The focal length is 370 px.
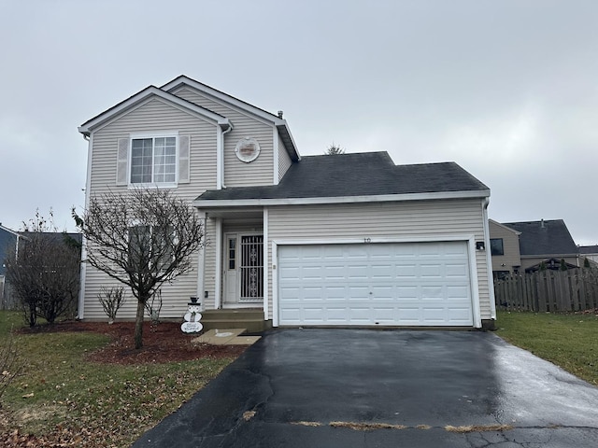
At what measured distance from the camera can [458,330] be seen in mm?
9594

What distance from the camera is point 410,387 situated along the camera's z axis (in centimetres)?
511

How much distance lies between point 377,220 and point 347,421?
692 centimetres

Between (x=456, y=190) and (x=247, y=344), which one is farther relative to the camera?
(x=456, y=190)

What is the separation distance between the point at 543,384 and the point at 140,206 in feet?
27.1

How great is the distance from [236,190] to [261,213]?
3.99 feet

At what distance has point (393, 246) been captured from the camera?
10.2m

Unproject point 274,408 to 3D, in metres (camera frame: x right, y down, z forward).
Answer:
(-0.30, 2.22, 4.41)

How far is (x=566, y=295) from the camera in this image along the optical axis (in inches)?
541

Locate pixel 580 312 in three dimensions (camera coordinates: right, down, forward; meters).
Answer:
(10.26, 3.22, 13.38)

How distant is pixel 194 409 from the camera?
4445 millimetres

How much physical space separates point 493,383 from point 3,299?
1997 cm

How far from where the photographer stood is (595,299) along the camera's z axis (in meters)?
13.4

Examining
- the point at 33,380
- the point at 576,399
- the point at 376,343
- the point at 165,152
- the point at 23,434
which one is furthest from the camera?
the point at 165,152

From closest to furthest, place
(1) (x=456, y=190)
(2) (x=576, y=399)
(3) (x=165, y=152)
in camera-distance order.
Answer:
1. (2) (x=576, y=399)
2. (1) (x=456, y=190)
3. (3) (x=165, y=152)

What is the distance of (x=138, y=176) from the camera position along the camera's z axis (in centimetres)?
1205

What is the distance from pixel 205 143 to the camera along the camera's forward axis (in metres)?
12.1

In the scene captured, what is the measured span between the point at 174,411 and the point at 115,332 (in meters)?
6.40

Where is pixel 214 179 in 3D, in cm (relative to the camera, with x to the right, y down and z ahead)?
(-273, -143, 1184)

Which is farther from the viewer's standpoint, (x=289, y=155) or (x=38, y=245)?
(x=289, y=155)

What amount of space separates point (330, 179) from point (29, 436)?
9947 millimetres

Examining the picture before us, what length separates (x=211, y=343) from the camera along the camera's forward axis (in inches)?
329

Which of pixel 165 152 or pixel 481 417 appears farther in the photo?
pixel 165 152
